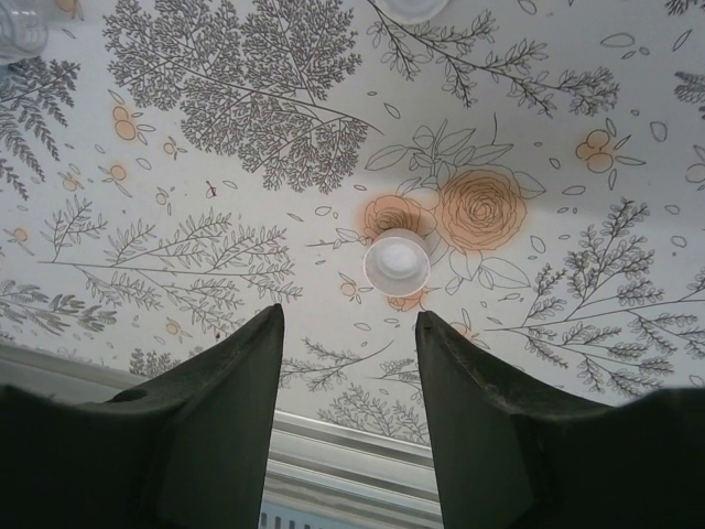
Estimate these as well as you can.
Where along the depth axis is the aluminium rail at pixel (x=353, y=463), counting from the camera, in centimetres? -> 28.3
what's the real distance the white bottle cap at pixel (x=397, y=262) to the aluminium rail at pixel (x=353, y=463)
In centimetres, please. -> 15.0
Measure the point at (x=35, y=347) to the point at (x=177, y=401), straight line. In centimetres, please. -> 30.6
Estimate, in the real 3D scene, the distance from the point at (x=452, y=489) to the point at (x=75, y=209). In centimetres, please. -> 24.8
i need the depth for the white bottle cap at pixel (x=397, y=262)
In centimetres, please. -> 21.4
